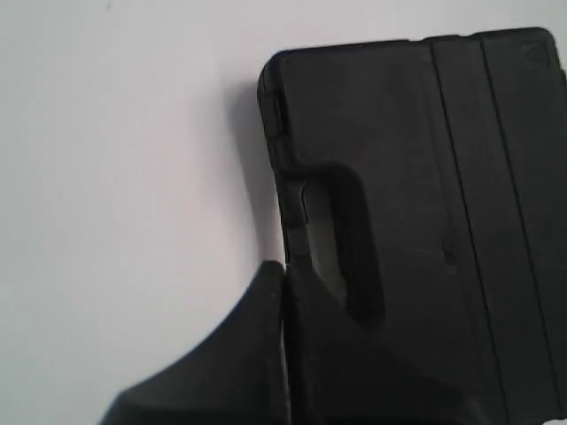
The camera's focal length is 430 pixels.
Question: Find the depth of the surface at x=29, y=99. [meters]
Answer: About 0.302 m.

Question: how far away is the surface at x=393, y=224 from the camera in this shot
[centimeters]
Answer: 27.6 cm or so.

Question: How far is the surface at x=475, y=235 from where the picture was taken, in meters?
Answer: The depth is 0.285 m.

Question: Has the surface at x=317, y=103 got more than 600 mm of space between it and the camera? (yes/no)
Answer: no

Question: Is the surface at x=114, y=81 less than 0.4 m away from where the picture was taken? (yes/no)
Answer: yes

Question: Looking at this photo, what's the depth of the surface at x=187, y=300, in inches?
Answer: Approximately 12.1 in.

